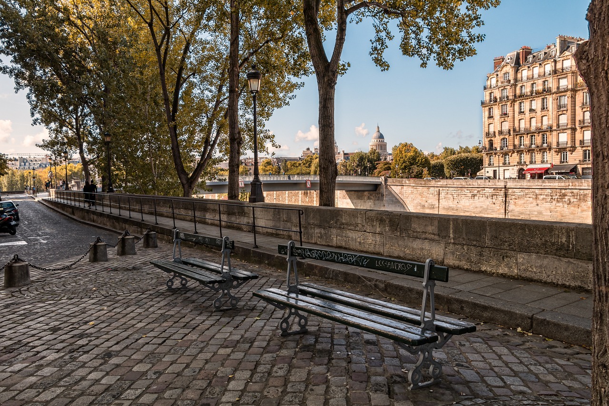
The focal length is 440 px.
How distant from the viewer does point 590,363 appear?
391 cm

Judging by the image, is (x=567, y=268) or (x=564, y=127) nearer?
(x=567, y=268)

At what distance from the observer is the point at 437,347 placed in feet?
11.9

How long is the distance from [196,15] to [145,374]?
19.7 metres

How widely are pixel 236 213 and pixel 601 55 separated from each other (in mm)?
12199

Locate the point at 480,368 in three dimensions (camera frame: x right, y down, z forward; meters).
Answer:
(1.52, 1.43, 3.84)

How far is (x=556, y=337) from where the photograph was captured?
14.8ft

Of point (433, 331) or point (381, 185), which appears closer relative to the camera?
point (433, 331)

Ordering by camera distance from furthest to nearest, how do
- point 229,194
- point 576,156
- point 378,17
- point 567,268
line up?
1. point 576,156
2. point 229,194
3. point 378,17
4. point 567,268

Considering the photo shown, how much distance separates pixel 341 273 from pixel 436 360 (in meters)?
3.37

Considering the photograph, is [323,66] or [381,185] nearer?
[323,66]

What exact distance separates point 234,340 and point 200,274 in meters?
1.80

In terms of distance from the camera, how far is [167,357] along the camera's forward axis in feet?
14.0

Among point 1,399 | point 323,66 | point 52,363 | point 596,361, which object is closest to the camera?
point 596,361

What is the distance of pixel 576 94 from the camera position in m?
62.7

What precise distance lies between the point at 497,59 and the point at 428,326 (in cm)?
8547

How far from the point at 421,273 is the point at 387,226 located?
4639mm

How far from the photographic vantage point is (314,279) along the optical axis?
7730 mm

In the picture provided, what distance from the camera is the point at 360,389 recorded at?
137 inches

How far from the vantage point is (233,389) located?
355cm

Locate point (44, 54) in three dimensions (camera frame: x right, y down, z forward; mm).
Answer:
(-16424, -9346, 28016)

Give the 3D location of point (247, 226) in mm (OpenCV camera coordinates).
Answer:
(-1734, 705, 13414)

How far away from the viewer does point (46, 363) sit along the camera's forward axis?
13.8 ft
